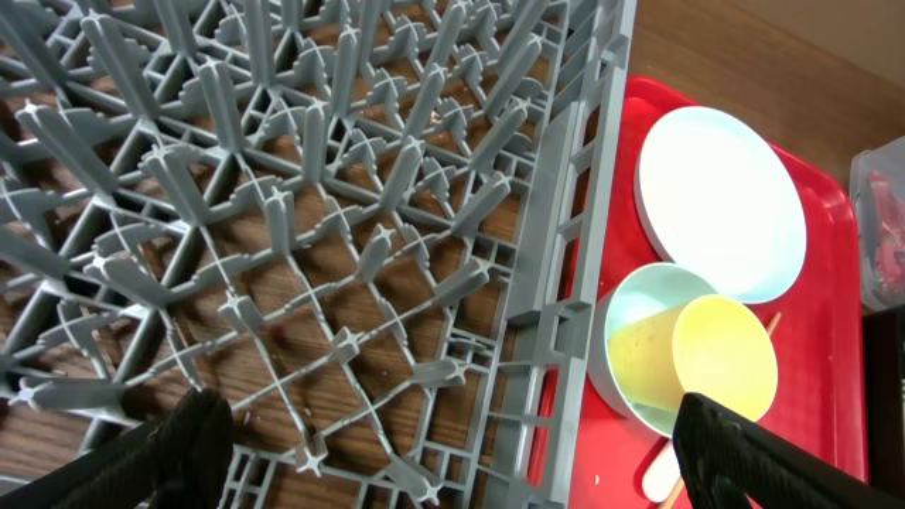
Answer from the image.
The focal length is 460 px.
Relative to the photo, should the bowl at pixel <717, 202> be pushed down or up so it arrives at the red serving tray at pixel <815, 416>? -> down
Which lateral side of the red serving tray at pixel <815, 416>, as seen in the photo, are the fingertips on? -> left
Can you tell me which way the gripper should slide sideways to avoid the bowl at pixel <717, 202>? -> left
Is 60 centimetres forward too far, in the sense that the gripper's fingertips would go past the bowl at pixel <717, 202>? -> yes
